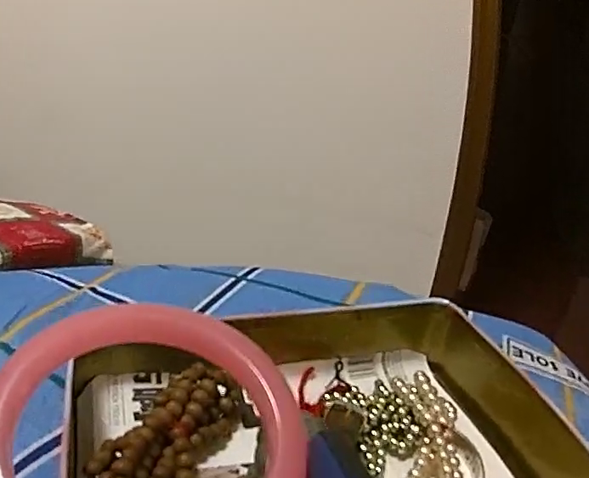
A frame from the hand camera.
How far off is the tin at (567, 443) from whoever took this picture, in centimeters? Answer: 18.9 cm or so.
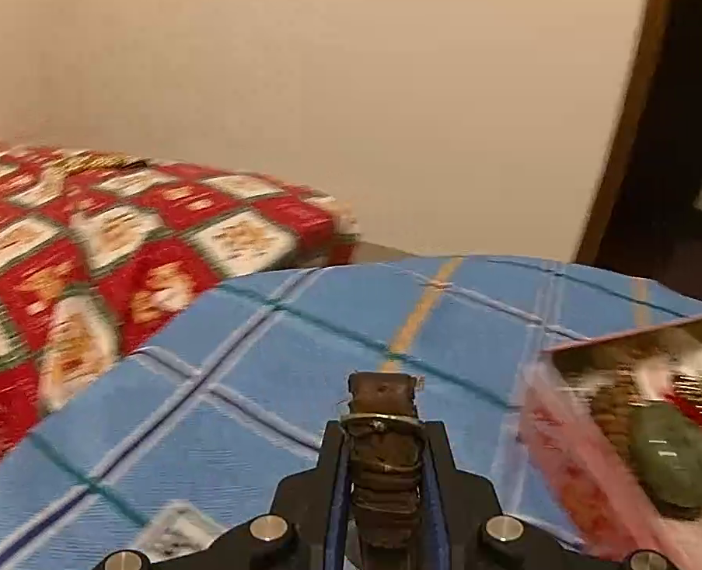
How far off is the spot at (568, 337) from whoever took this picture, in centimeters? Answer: 30.0 cm or so.
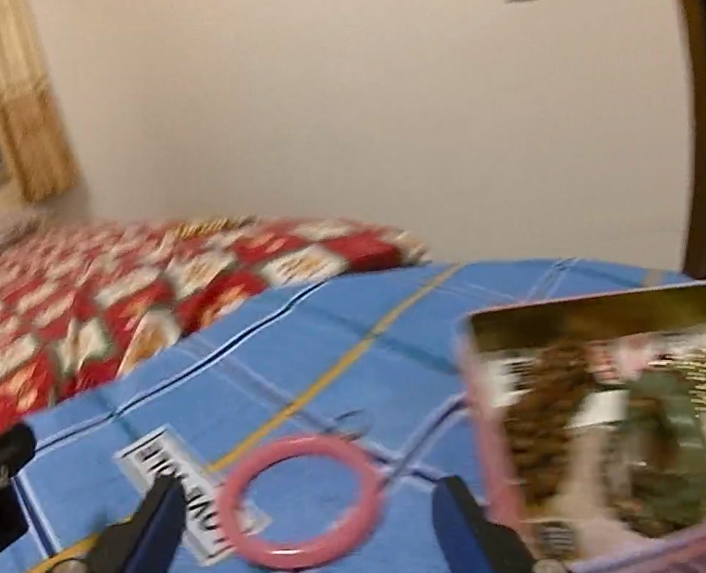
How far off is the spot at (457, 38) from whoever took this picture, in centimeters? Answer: 114.1 cm or so.
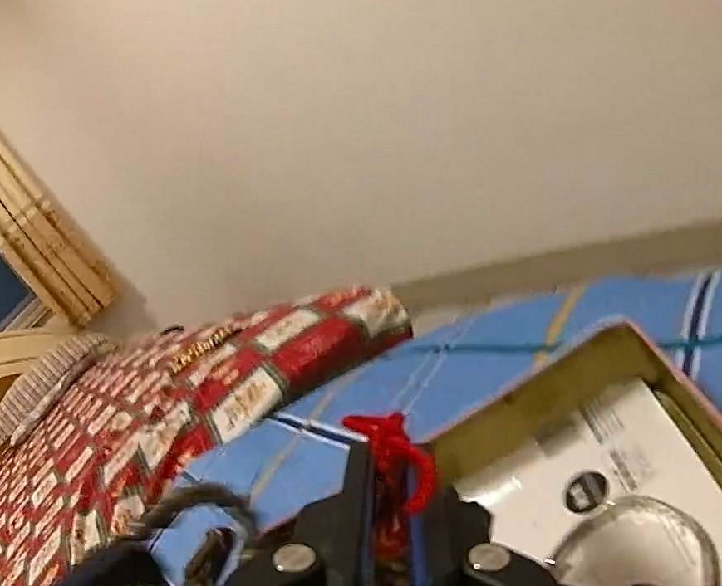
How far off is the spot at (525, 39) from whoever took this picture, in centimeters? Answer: 101.5 cm or so.
